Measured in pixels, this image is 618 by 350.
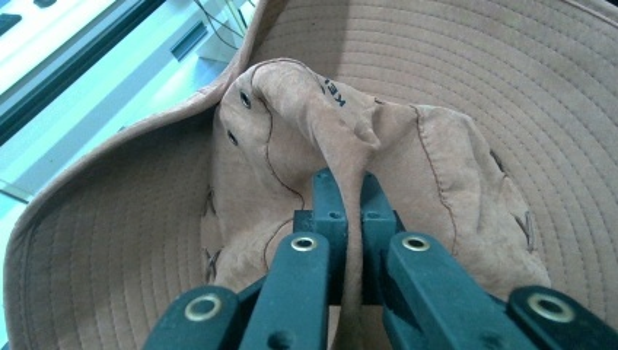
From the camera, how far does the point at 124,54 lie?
126.1 centimetres

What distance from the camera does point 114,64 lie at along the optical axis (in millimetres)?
1247

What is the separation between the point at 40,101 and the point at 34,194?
52.3 centimetres

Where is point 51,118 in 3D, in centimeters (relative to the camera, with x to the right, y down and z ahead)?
(-95.2, -20.9, 116.0)

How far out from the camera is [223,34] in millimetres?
1595

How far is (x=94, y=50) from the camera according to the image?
91.3 cm

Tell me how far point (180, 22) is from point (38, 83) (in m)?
0.674

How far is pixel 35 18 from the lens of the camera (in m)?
1.011

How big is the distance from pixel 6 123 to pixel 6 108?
3.8 centimetres

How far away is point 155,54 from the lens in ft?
4.426

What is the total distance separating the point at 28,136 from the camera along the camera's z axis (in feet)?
3.684

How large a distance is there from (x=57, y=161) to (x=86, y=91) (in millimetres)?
297

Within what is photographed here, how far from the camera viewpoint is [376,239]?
8.3cm

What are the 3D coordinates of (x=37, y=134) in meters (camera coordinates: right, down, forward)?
(-0.991, -0.147, 1.143)

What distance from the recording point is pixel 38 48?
101.0 cm

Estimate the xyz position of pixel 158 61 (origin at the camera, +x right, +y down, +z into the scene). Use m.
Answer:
(-0.658, -0.494, 1.370)
